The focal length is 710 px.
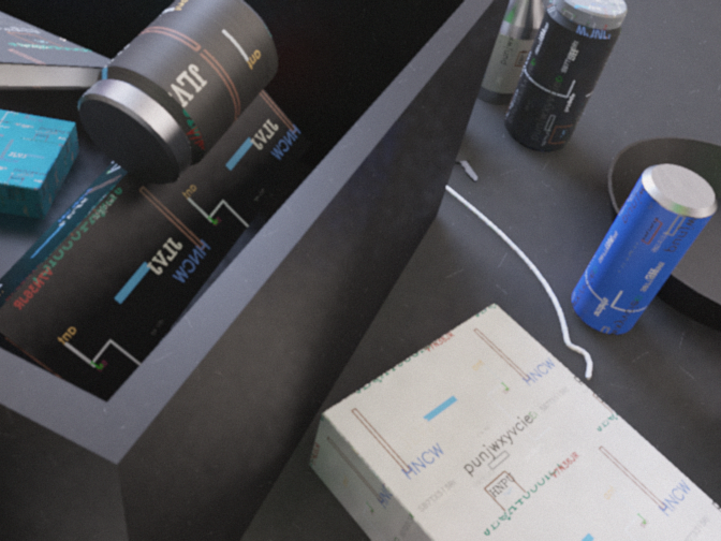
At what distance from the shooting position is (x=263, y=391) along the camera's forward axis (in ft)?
0.966

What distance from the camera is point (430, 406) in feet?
1.321

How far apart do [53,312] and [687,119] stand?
0.716 m

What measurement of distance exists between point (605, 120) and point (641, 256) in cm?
33.1

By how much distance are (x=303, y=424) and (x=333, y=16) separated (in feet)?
0.959

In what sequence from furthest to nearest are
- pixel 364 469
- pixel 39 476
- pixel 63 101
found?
pixel 63 101, pixel 364 469, pixel 39 476

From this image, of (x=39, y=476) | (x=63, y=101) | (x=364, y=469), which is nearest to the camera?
(x=39, y=476)

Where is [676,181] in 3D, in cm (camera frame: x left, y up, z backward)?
(-21.3, 6.0, -46.9)

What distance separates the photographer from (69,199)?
54.3 cm

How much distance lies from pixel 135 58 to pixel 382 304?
0.817 feet

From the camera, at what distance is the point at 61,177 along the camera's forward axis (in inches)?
21.59

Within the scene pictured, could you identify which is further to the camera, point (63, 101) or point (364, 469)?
point (63, 101)

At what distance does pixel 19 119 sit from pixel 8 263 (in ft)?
0.409

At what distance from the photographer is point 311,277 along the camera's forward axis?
0.288 meters

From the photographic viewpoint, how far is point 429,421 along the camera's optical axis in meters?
0.396

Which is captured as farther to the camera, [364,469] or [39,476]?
[364,469]

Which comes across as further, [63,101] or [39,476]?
[63,101]

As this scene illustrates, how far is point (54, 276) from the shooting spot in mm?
365

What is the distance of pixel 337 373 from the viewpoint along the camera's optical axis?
46.3 cm

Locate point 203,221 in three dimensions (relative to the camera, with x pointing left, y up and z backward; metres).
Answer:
(0.092, 0.029, -0.422)

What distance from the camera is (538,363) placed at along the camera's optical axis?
438mm

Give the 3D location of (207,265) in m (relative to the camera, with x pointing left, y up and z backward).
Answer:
(0.089, 0.003, -0.421)

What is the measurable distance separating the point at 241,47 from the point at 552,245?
339mm
